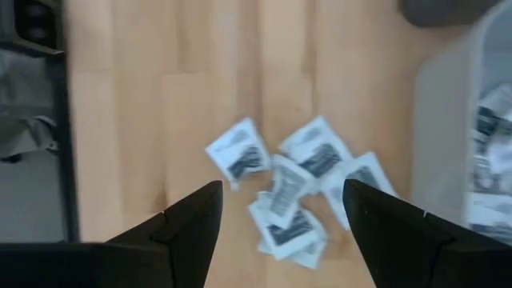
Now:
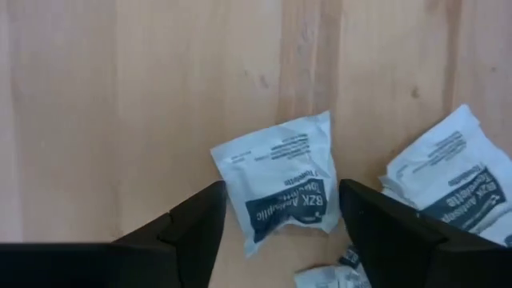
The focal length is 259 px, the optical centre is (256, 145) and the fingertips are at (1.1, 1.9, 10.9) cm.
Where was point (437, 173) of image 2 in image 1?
[306, 146]
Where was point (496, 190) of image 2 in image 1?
[335, 155]
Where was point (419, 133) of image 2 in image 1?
[298, 128]
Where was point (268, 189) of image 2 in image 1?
[234, 158]
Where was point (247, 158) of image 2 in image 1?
[221, 148]
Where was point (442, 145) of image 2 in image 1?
[309, 133]
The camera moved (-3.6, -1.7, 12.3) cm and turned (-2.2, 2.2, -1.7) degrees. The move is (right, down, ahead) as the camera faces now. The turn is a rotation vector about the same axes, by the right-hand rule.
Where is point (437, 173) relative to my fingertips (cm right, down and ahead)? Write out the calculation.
In image 1: (306, 146)
Lens distortion: small
With the camera's turn undone = (306, 146) rotated by (2.2, -2.2, 1.7) degrees = (296, 137)
Disparity in x = 296 − 437 = -141 px
Pixels from centre = 296 − 256 = 40 px
Depth = (focal length × move right − pixels from centre × move ahead) ÷ disparity = (259 × (-3.6) − 40 × 12.3) ÷ (-141) = (-932.4 − 492) ÷ (-141) = -1424.4 ÷ (-141) = 10.1 cm
Right of the camera = (x − centre x) × depth ÷ focal length = (437 − 256) × 10.1 ÷ 259 = 7.1 cm
Down from the camera = (y − centre y) × depth ÷ focal length = (173 − 145) × 10.1 ÷ 259 = 1.1 cm
Offset = (right, down, depth) − fingertips = (7.1, 1.1, 10.1) − (1.1, 1.9, 10.9) = (6.0, -0.8, -0.8) cm
Is that point where the fingertips would close? no
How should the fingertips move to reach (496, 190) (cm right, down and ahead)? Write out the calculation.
In image 1: (335, 155)
Lens distortion: small
With the camera's turn undone = (335, 155) rotated by (2.2, -2.2, 1.7) degrees = (324, 147)
Disparity in x = 324 − 496 = -172 px
Pixels from centre = 324 − 256 = 68 px
Depth = (focal length × move right − pixels from centre × move ahead) ÷ disparity = (259 × (-3.6) − 68 × 12.3) ÷ (-172) = (-932.4 − 836.4) ÷ (-172) = -1768.8 ÷ (-172) = 10.3 cm
Right of the camera = (x − centre x) × depth ÷ focal length = (496 − 256) × 10.3 ÷ 259 = 9.5 cm
Down from the camera = (y − centre y) × depth ÷ focal length = (190 − 145) × 10.3 ÷ 259 = 1.8 cm
Offset = (right, down, depth) − fingertips = (9.5, 1.8, 10.3) − (1.1, 1.9, 10.9) = (8.4, -0.1, -0.6) cm
Is that point where the fingertips would close? no
